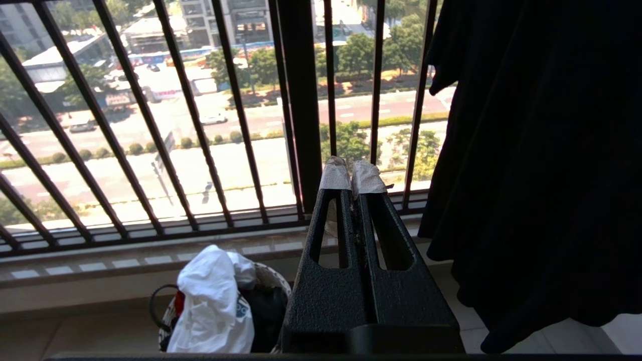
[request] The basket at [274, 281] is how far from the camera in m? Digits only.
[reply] 0.957
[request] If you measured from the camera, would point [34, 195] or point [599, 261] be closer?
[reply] point [599, 261]
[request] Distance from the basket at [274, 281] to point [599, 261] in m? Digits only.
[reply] 0.768
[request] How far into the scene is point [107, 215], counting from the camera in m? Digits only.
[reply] 1.066
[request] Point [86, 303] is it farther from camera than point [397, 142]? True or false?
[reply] True
